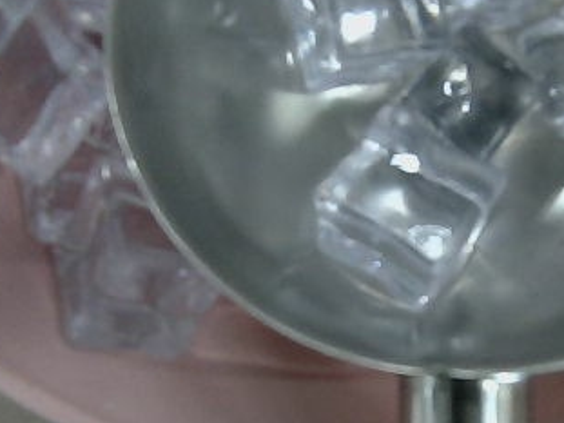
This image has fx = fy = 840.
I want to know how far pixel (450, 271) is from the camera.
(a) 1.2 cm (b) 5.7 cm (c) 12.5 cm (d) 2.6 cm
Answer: (c)
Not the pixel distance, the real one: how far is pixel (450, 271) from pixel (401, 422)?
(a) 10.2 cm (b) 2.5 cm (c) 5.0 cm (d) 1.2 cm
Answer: (b)
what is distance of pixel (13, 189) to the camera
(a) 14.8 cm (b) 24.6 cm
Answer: (a)
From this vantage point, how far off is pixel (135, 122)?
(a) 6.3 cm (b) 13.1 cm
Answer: (b)
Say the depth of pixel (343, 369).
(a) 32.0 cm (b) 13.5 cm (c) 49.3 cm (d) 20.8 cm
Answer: (b)
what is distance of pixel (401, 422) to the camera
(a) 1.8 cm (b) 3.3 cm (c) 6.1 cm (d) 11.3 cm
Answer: (d)
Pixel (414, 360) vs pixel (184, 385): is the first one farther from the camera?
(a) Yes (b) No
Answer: (b)
